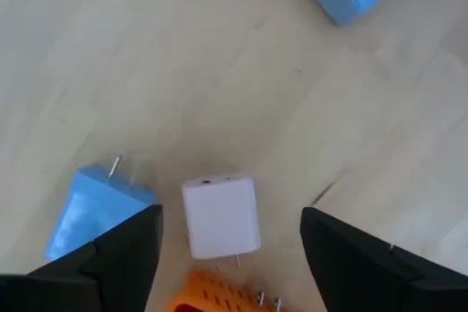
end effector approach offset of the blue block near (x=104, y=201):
0.048 m
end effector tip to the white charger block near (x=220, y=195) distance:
0.054 m
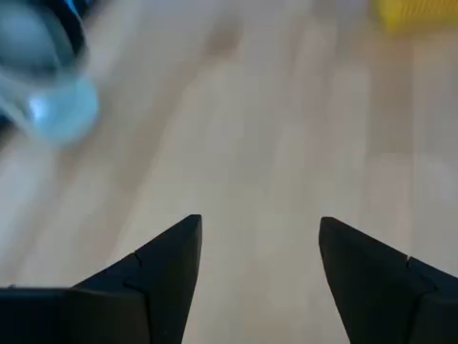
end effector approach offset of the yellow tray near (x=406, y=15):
0.340 m
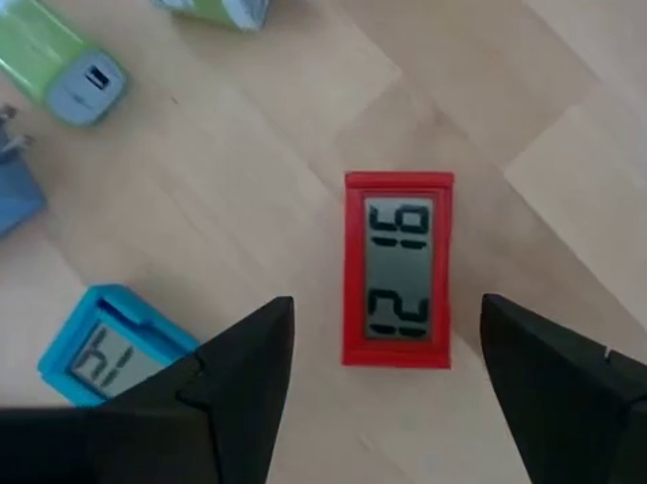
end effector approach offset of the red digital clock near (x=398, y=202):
0.040 m
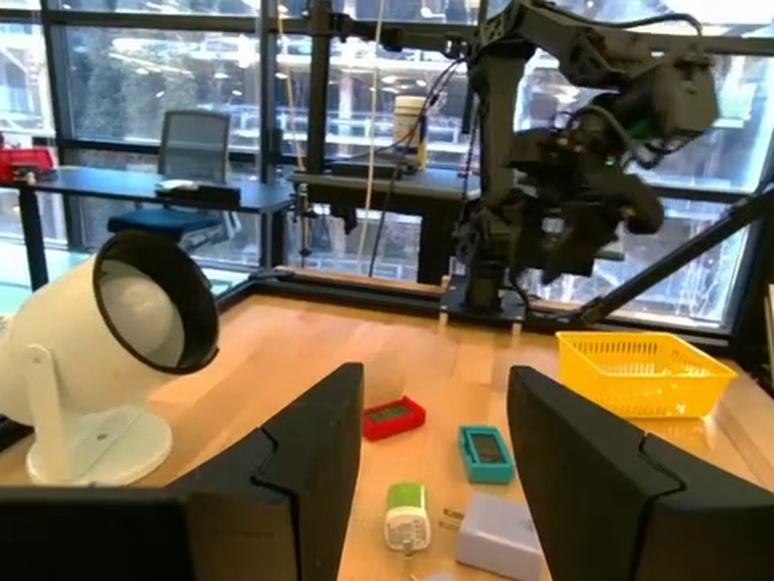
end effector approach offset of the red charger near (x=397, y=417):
0.325 m
